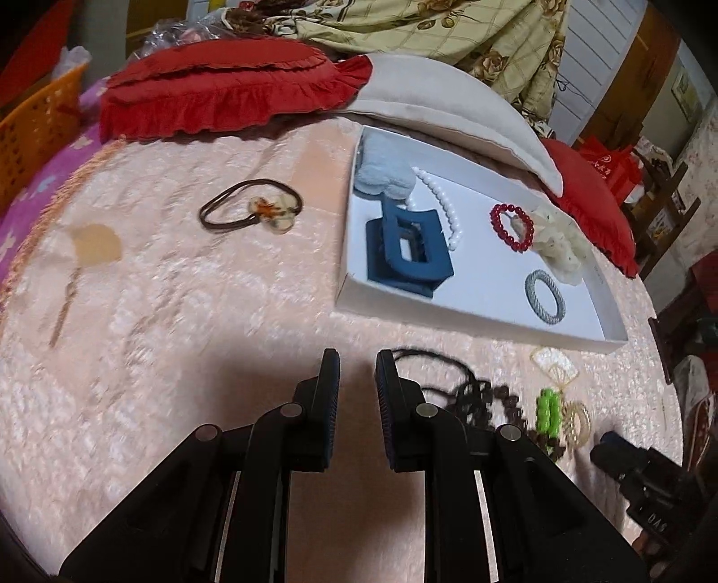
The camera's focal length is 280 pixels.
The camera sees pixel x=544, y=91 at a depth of 61.2 cm.
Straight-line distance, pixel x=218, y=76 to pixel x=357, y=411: 32.4 cm.
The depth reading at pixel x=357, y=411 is 13.4 cm.
